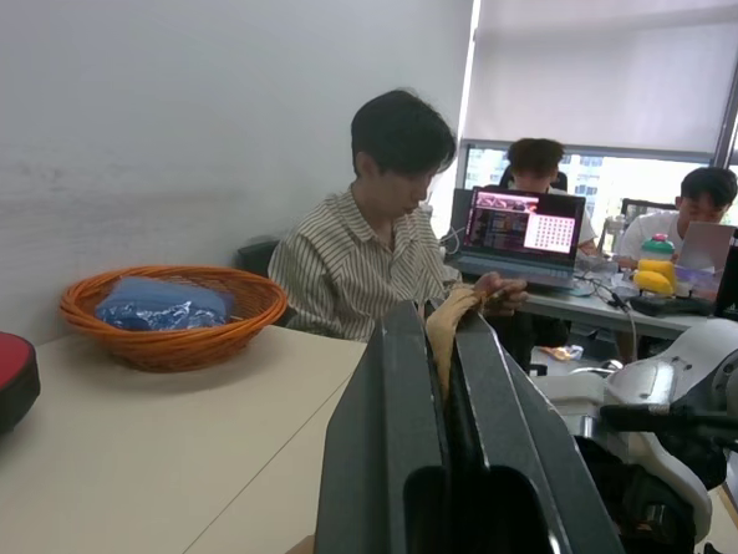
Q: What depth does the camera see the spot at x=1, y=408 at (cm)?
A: 39.9 centimetres
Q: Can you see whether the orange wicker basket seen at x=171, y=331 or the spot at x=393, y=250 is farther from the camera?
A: The spot at x=393, y=250
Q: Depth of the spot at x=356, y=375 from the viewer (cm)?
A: 7.5 centimetres
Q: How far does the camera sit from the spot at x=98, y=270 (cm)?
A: 74.1 centimetres
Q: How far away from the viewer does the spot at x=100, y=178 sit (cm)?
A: 72.1 centimetres
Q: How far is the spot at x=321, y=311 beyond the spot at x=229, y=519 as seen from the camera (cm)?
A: 55.9 centimetres
